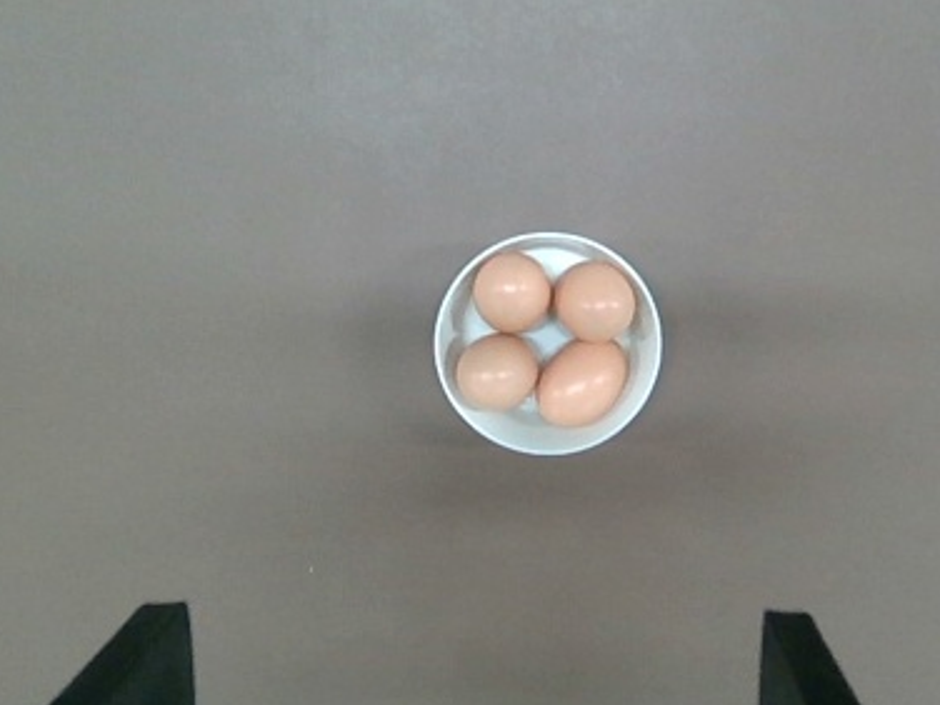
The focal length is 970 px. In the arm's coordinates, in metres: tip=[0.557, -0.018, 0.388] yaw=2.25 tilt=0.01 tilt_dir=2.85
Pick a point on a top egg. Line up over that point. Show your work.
Top egg: at (511, 288)
Spot straight below the gripper: (514, 322)
Error right in the image ≈ -0.002 m
Error up in the image ≈ 0.018 m
Image right, in the arm's axes = (cos(yaw), sin(yaw)) = (cos(2.25), sin(2.25)) = (-0.628, 0.778)
Image up, in the arm's axes = (-sin(yaw), cos(yaw)) = (-0.778, -0.628)
Move = error right · image right + error up · image up = -0.002 · (-0.628, 0.778) + 0.018 · (-0.778, -0.628) = (-0.013, -0.013) m
Goal = tip + move = (0.557, -0.018) + (-0.013, -0.013) = (0.544, -0.031) m
Distance to move = √((-0.013)² + (-0.013)²) = 0.018 m
Lined up before moving (within 0.02 m)? 0.018 < 0.02, so yes
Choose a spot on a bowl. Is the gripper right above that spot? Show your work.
Bowl: at (518, 431)
Spot straight below the gripper: (514, 322)
Error right in the image ≈ 0.000 m
Error up in the image ≈ -0.062 m
Image right, in the arm's axes = (cos(yaw), sin(yaw)) = (cos(2.25), sin(2.25)) = (-0.628, 0.778)
Image up, in the arm's axes = (-sin(yaw), cos(yaw)) = (-0.778, -0.628)
Move = error right · image right + error up · image up = 0.000 · (-0.628, 0.778) + (-0.062) · (-0.778, -0.628) = (0.048, 0.039) m
Goal = tip + move = (0.557, -0.018) + (0.048, 0.039) = (0.605, 0.021) m
Distance to move = √(0.048² + 0.039²) = 0.062 m
Lined up (within 0.02 m)? 0.062 ≥ 0.02, so no
